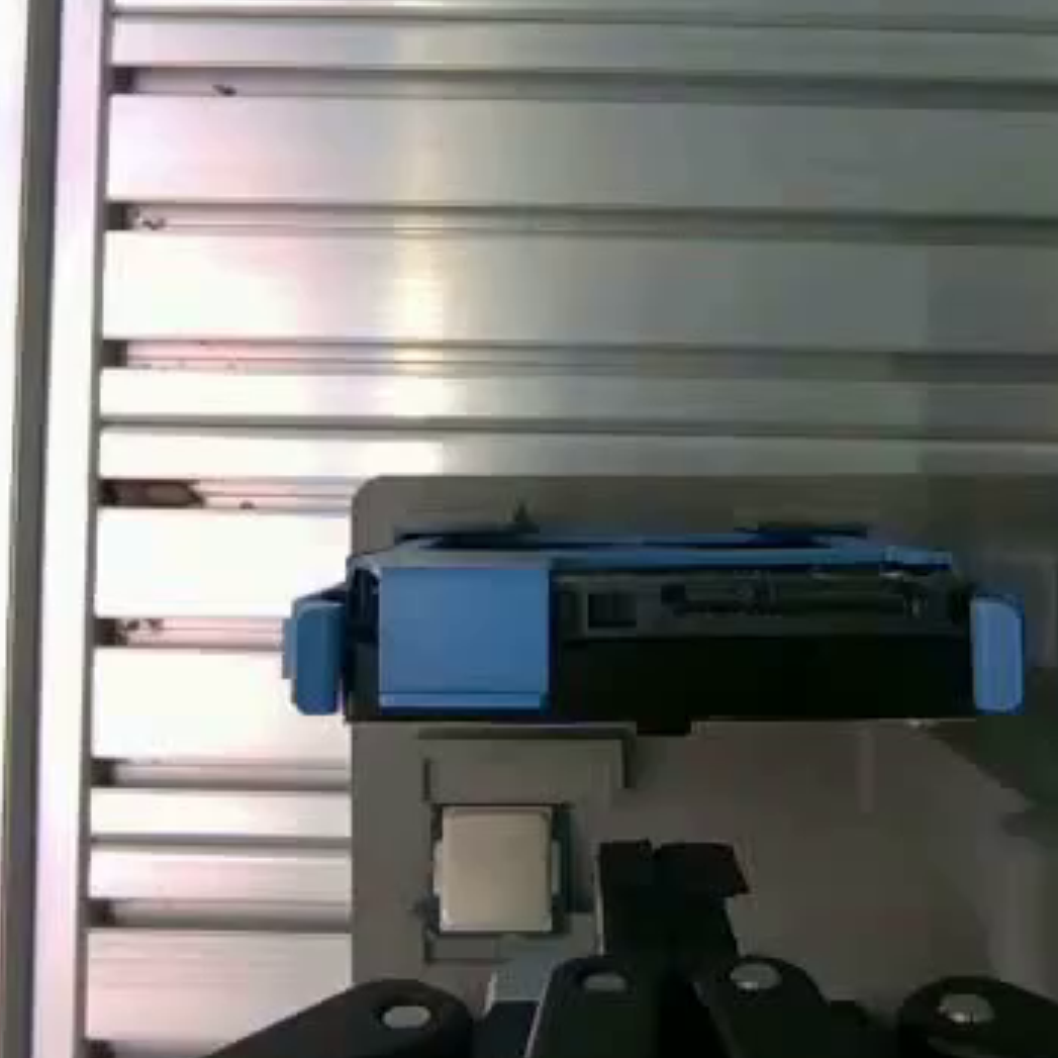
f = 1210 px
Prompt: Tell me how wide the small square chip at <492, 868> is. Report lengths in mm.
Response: Around 33 mm across.

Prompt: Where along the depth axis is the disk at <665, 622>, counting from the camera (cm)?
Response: About 18.9 cm from the camera.

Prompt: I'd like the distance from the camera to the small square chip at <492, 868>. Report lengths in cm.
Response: I'd estimate 32.3 cm.

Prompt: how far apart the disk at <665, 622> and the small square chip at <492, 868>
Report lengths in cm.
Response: I'd say 16.4 cm.

